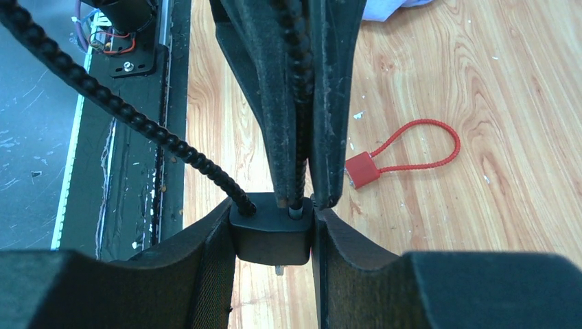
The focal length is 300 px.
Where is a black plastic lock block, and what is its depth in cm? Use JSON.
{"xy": [272, 236], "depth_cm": 11.5}
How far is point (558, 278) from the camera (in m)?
0.032
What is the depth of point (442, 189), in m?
0.329
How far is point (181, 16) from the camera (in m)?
0.469
